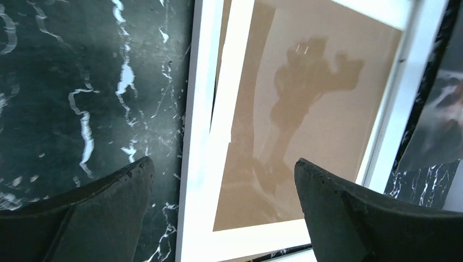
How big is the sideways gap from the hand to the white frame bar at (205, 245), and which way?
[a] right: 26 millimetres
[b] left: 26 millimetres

b

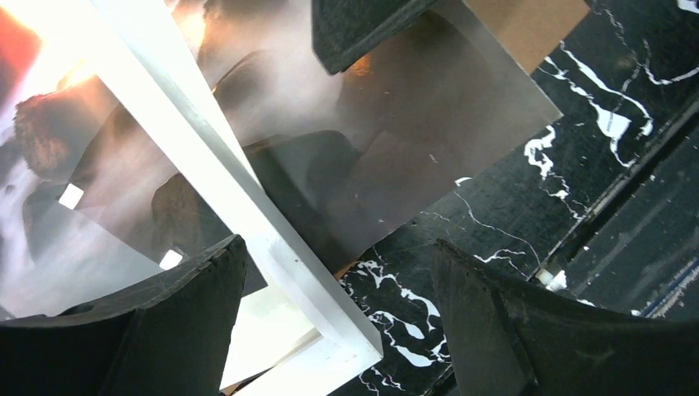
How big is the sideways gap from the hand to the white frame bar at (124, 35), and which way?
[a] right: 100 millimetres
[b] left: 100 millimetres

b

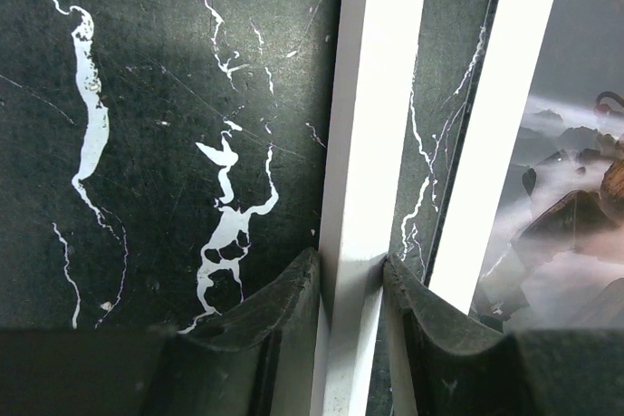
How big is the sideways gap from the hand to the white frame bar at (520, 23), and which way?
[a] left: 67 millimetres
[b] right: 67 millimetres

b

